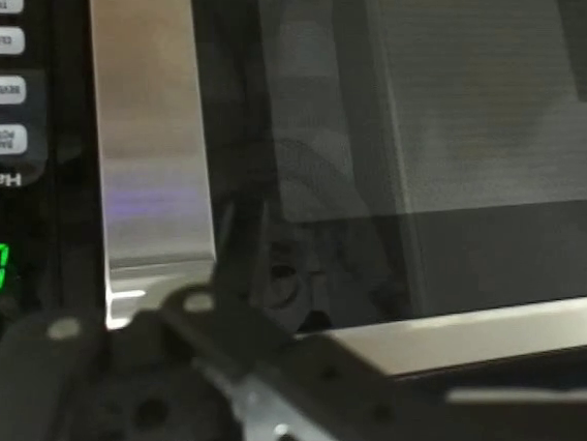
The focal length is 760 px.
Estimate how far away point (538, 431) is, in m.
0.090
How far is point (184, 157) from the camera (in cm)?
22.3
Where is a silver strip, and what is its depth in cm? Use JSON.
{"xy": [144, 45], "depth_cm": 22.9}
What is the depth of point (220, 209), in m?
0.255
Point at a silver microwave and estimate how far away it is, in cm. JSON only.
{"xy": [396, 24], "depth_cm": 30.6}
